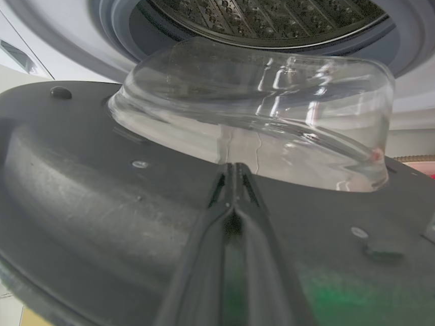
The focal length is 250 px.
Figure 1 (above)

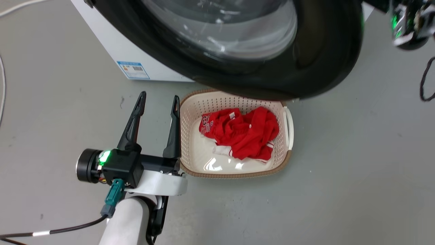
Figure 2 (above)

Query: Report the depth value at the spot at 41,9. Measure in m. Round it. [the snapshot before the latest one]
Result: 0.23 metres
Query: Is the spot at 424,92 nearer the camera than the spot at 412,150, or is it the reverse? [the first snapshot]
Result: the spot at 424,92
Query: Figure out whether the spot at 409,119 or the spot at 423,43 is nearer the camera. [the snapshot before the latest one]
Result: the spot at 423,43
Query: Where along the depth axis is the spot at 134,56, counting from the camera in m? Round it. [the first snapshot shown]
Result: 0.33 metres
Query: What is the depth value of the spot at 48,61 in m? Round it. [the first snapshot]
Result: 0.35 metres
